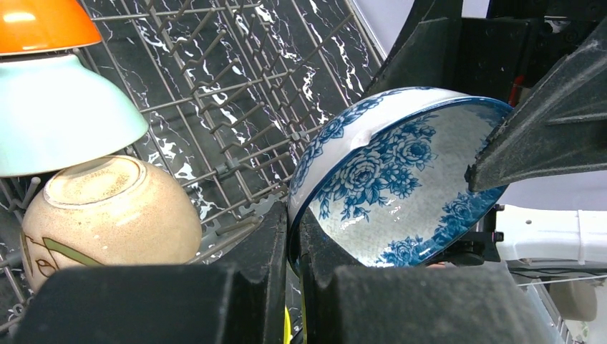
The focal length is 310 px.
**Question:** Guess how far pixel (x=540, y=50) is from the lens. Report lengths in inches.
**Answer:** About 6.5 inches.

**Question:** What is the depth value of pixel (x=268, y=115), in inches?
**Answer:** About 17.8 inches.

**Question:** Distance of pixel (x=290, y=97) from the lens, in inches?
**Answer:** About 19.1 inches.

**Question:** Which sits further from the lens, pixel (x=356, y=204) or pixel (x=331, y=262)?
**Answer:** Pixel (x=356, y=204).

